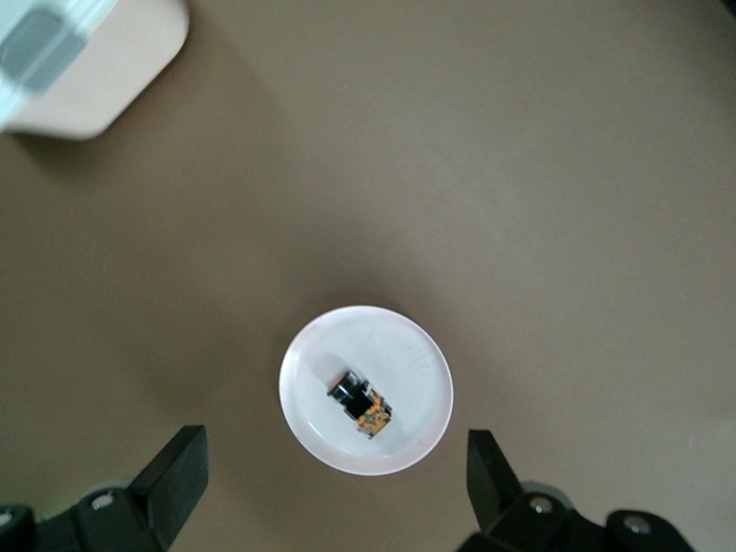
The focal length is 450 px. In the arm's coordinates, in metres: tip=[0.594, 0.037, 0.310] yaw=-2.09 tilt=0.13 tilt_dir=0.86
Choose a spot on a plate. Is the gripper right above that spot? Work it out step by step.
Plate: at (374, 342)
Spot straight below the gripper: (396, 307)
Offset right in the picture ≈ -0.024 m
Offset up in the picture ≈ -0.037 m
Picture right, in the arm's axes = (cos(yaw), sin(yaw)) = (cos(-2.09), sin(-2.09)) = (-0.496, -0.868)
Picture up, in the arm's axes = (-sin(yaw), cos(yaw)) = (0.868, -0.496)
Move = offset right × picture right + offset up × picture up = -0.024 × (-0.496, -0.868) + (-0.037) × (0.868, -0.496) = (-0.020, 0.039) m
Target = tip + move = (0.594, 0.037) + (-0.020, 0.039) = (0.574, 0.076) m
Length of the move = √((-0.020)² + 0.039²) = 0.044 m
Lined up (within 0.02 m)? 0.044 ≥ 0.02, so no
